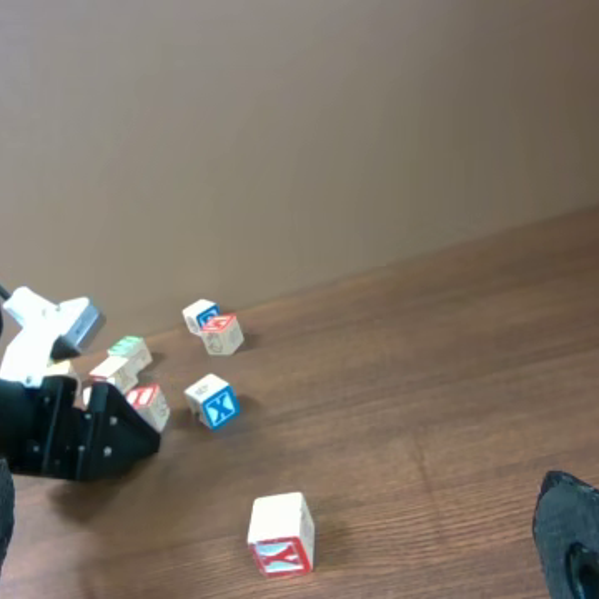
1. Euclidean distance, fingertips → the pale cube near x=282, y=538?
20.9 centimetres.
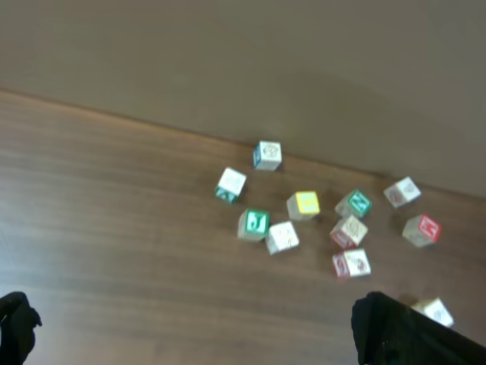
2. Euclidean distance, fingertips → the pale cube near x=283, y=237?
35.0 centimetres.
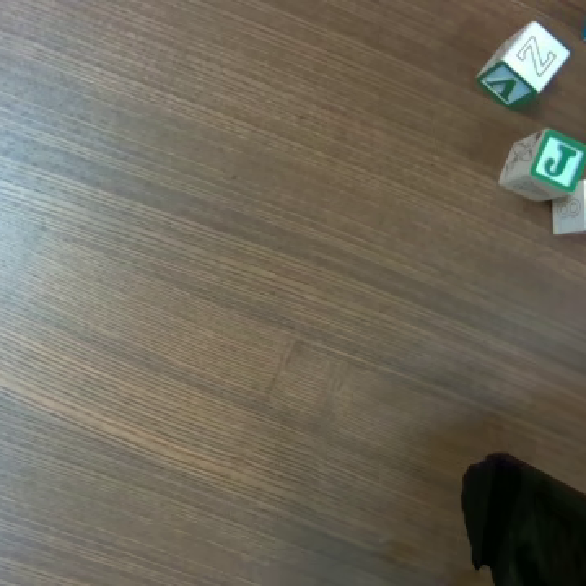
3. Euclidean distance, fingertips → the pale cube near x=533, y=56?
32.6 centimetres.
